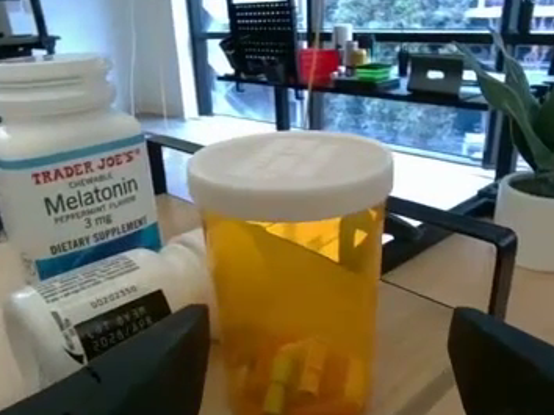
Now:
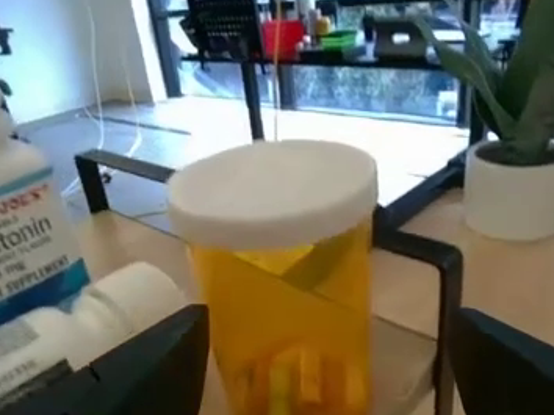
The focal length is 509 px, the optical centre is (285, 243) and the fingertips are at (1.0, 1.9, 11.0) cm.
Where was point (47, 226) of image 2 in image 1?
[134, 186]
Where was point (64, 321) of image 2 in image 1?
[157, 260]
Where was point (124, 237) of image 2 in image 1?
[177, 219]
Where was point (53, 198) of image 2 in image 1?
[143, 162]
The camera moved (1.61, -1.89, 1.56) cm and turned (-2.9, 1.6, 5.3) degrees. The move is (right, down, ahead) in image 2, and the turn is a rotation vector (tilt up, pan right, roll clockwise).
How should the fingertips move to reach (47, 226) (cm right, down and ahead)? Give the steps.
Same point in image 1: (134, 186)
Lens distortion: small
Corrected for the turn = (134, 186) rotated by (2.9, -1.6, -5.3) degrees = (111, 174)
Disparity in x = 111 - 47 = 64 px
Pixels from centre = 111 - 285 = -174 px
Depth = (focal length × move right - pixels from centre × move ahead) / disparity = (509 × 1.61 - (-174) × 1.56) / 64 = (819.49 - (-271.44)) / 64 = 1090.93 / 64 = 17.0 cm
Right of the camera = (x - centre x) × depth / focal length = (47 - 285) × 17.0 / 509 = -7.9 cm
Down from the camera = (y - centre y) × depth / focal length = (226 - 243) × 17.0 / 509 = -0.6 cm
Offset = (right, down, depth) - fingertips = (-7.9, -0.6, 17.0) - (1.0, 1.9, 11.0) = (-8.9, -2.5, 6.0) cm
Is that point where the fingertips would close? no
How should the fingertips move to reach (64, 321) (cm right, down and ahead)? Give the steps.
Same point in image 1: (157, 260)
Lens distortion: small
Corrected for the turn = (157, 260) rotated by (2.9, -1.6, -5.3) degrees = (143, 247)
Disparity in x = 143 - 64 = 79 px
Pixels from centre = 143 - 285 = -142 px
Depth = (focal length × move right - pixels from centre × move ahead) / disparity = (509 × 1.61 - (-142) × 1.56) / 79 = (819.49 - (-221.52)) / 79 = 1041.01 / 79 = 13.2 cm
Right of the camera = (x - centre x) × depth / focal length = (64 - 285) × 13.2 / 509 = -5.7 cm
Down from the camera = (y - centre y) × depth / focal length = (321 - 243) × 13.2 / 509 = 2.0 cm
Offset = (right, down, depth) - fingertips = (-5.7, 2.0, 13.2) - (1.0, 1.9, 11.0) = (-6.7, 0.1, 2.2) cm
Is that point where the fingertips would close? no
